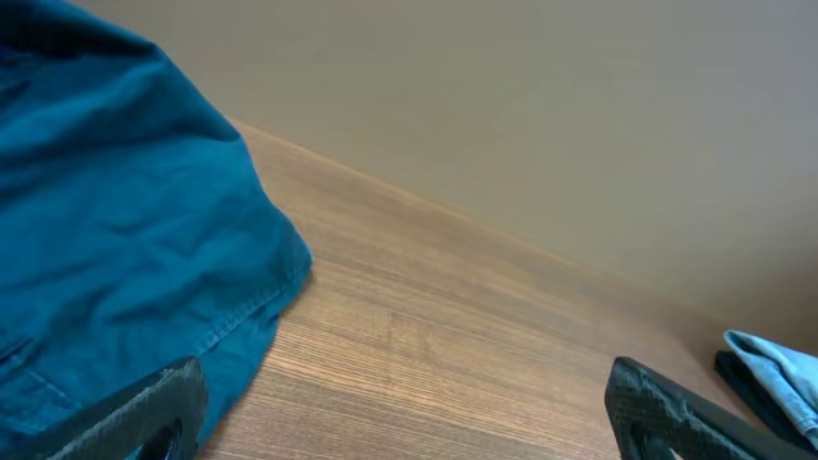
Is the cloth at column 155, row 256 left or right of the robot hand? Left for the cloth at column 155, row 256.
Tell me whether the jaws would still fall short of the cloth at column 155, row 256 once pushed 9.1 centimeters along their axis. yes
